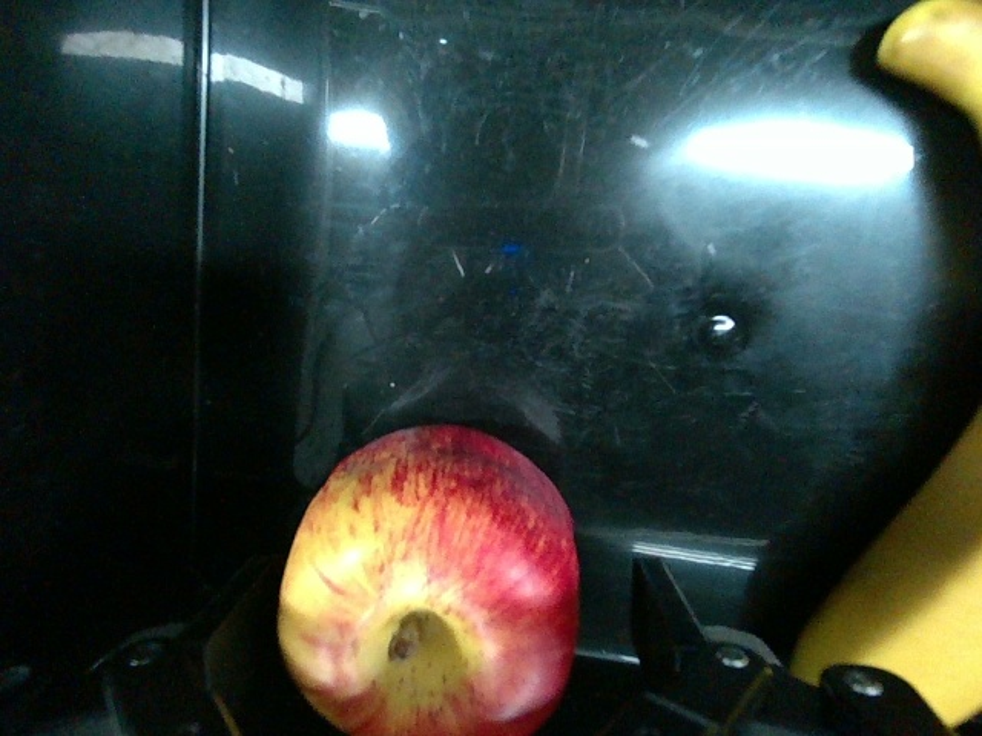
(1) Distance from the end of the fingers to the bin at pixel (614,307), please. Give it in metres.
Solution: 0.091
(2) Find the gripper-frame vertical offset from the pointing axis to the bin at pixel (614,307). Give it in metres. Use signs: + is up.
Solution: 0.080
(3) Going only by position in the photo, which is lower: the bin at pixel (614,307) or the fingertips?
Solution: the fingertips
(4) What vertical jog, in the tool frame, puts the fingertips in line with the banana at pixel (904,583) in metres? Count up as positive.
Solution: 0.010
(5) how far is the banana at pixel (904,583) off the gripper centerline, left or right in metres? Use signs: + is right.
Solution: 0.115
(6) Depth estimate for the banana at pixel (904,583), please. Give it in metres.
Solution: 0.151
